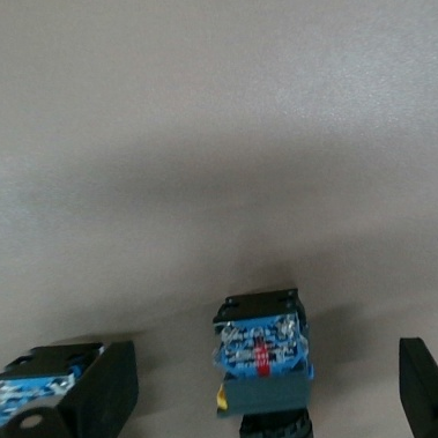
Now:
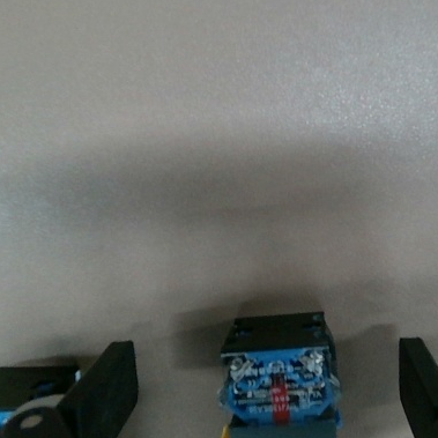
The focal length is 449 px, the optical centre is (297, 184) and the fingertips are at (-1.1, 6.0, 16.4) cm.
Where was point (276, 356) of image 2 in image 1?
[256, 323]
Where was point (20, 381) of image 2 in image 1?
[56, 356]
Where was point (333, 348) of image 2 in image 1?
[303, 315]
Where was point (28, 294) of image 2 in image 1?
[57, 286]
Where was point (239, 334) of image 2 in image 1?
[229, 308]
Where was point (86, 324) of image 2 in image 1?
[105, 308]
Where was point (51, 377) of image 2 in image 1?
[81, 351]
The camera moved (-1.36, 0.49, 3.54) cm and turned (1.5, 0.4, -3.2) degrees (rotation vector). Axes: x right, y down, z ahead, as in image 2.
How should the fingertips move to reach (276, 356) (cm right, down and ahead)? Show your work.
In image 1: (256, 323)
Lens distortion: small
Without the rotation = (256, 323) rotated by (-1.5, -0.4, 3.2) degrees = (244, 333)
Parallax in x = 244 - 276 = -32 px
Pixels from centre = 244 - 297 = -53 px
Depth = (focal length × move right - pixels from centre × move ahead) / parallax = (449 × (-1.36) - (-53) × 3.54) / (-32) = (-610.64 - (-187.62)) / (-32) = -423.02 / (-32) = 13.2 cm
Right of the camera = (x - centre x) × depth / focal length = (276 - 297) × 13.2 / 449 = -0.6 cm
Down from the camera = (y - centre y) × depth / focal length = (356 - 184) × 13.2 / 449 = 5.1 cm
From the fingertips = (right, down, depth) - fingertips = (-0.6, 5.1, 13.2) - (-1.1, 6.0, 16.4) = (0.5, -0.9, -3.2) cm
Would closing now pinch that exact spot? maybe
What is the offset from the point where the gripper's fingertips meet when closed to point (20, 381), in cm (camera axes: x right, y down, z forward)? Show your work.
In image 1: (56, 356)
Lens distortion: small
Without the rotation = (56, 356) rotated by (-1.5, -0.4, 3.2) degrees = (40, 356)
Parallax in y = 356 - 381 = -25 px
Pixels from centre = 356 - 184 = 172 px
Depth = (focal length × move down - pixels from centre × move ahead) / parallax = (449 × 0.49 - 172 × 3.54) / (-25) = (220.01 - 608.88) / (-25) = -388.87 / (-25) = 15.6 cm
Right of the camera ≈ -9.8 cm
Down from the camera ≈ 7.0 cm
From the fingertips = (right, down, depth) - fingertips = (-9.8, 7.0, 15.6) - (-1.1, 6.0, 16.4) = (-8.7, 1.0, -0.8) cm
Would closing now pinch that exact spot? no
